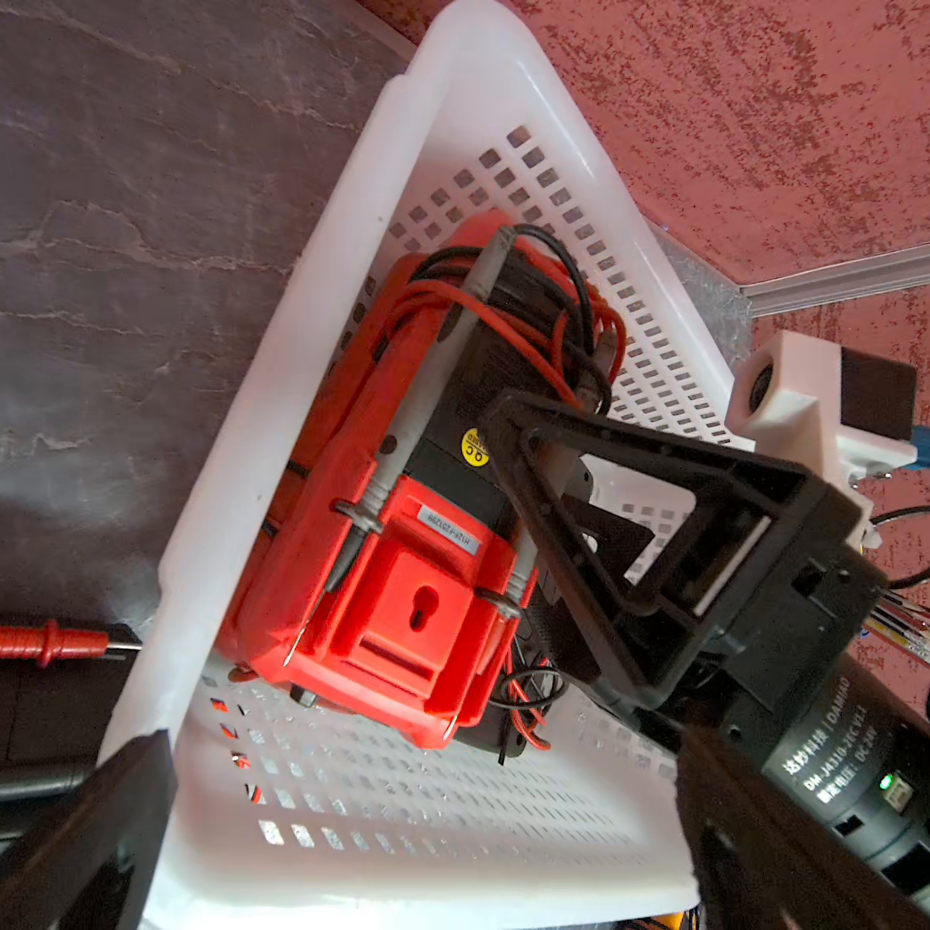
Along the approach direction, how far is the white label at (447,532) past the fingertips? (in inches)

3.2 inches

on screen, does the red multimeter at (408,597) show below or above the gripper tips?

above

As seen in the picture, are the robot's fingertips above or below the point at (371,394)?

below

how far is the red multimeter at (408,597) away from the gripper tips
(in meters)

0.063 meters

